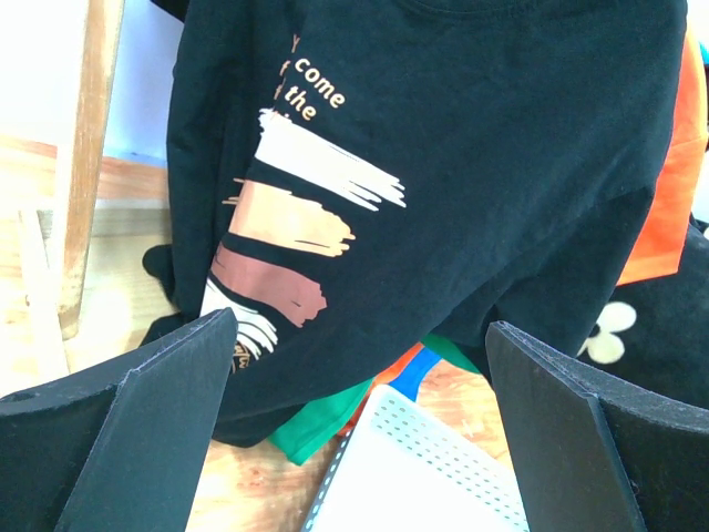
Measured from the camera, the spot at pixel x=306, y=231 is 32.5 centimeters away.
Measured from the camera, the spot at pixel x=236, y=284 is 35.1 centimeters away.
Measured from the camera, the spot at pixel x=679, y=202 is 35.8 centimeters away.
Measured from the camera, the spot at pixel x=572, y=453 is 8.7 centimeters away.
Measured from the camera, the spot at pixel x=331, y=515 is 42.4 centimeters away.
